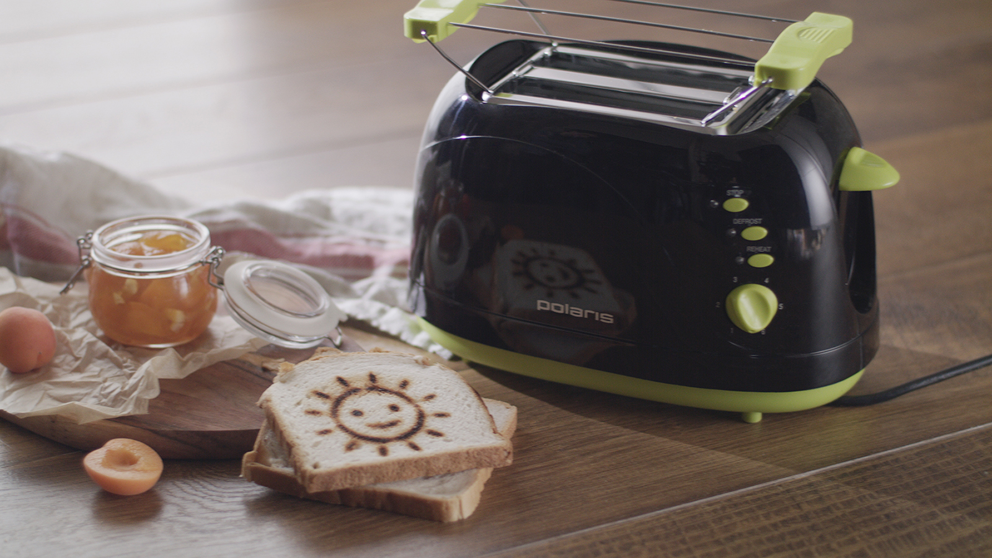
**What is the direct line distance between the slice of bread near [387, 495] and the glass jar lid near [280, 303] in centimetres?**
18.8 cm.

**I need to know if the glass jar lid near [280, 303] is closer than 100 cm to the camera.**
Yes.

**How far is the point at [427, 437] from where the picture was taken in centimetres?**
68.5 cm.

